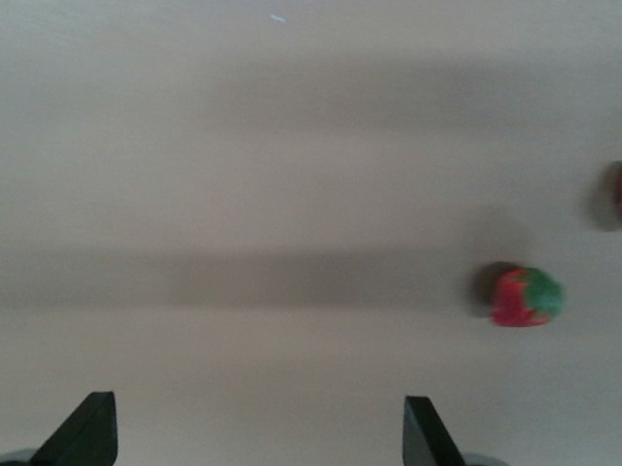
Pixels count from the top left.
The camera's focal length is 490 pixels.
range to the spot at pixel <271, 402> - 29.5 cm
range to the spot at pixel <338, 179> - 24.3 cm
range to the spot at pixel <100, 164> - 23.2 cm
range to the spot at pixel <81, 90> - 21.8 cm
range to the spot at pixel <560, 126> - 24.0 cm
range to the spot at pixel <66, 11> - 20.5 cm
